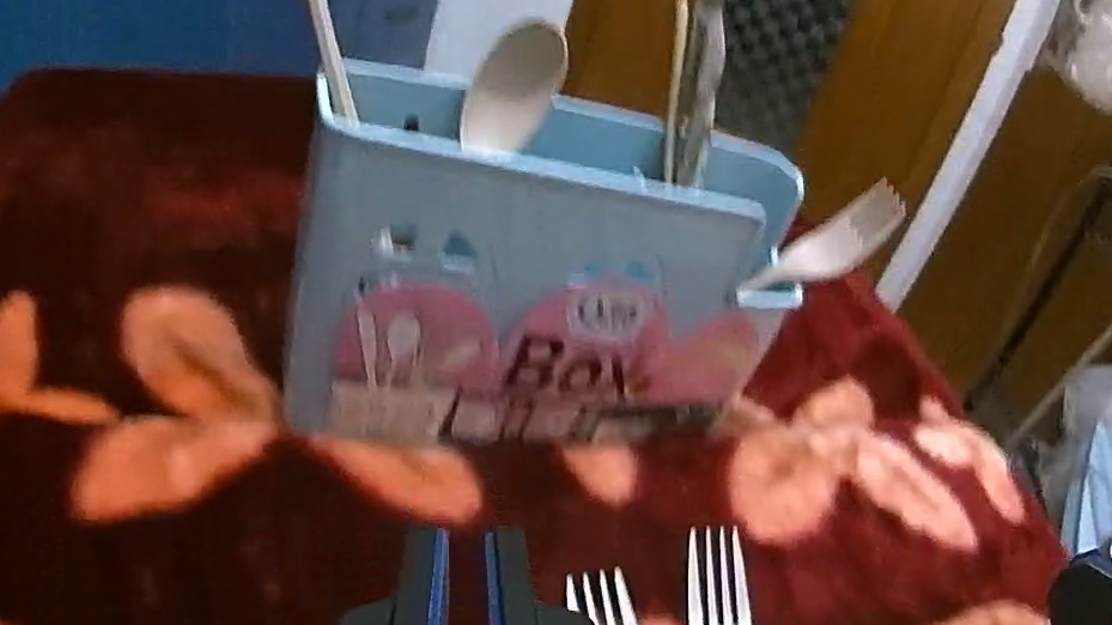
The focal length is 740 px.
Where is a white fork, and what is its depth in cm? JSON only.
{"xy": [717, 574], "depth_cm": 24.1}
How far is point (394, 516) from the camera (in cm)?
23.4
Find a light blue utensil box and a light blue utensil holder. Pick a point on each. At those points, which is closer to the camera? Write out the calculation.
Light blue utensil box: pixel (551, 293), depth ~ 23.2 cm
Light blue utensil holder: pixel (399, 206), depth ~ 20.6 cm
Depths: 20.6 < 23.2
Closer to the camera: light blue utensil holder
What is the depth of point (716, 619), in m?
0.226
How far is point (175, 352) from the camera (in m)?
0.278
